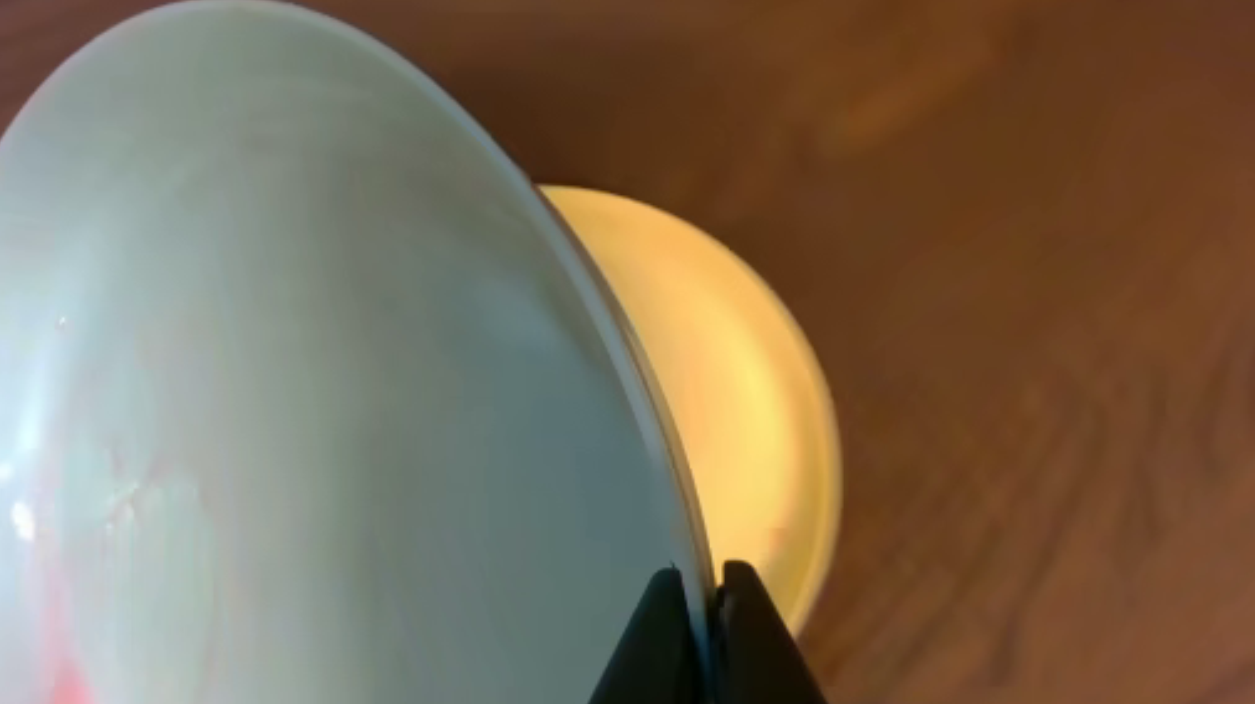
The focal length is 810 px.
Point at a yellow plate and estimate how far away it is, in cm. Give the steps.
Position in the image: (750, 412)
Edge pixels: (648, 206), (820, 588)
Size in the image = sqrt((820 - 648)^2 + (588 - 206)^2) = 419 px
True size ≈ 13.5 cm
Depth = focal length * true size / size in the image = 810 * 13.5 / 419 = 26.1 cm
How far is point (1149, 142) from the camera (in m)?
0.324
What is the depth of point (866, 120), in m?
0.319
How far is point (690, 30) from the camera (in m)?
0.330
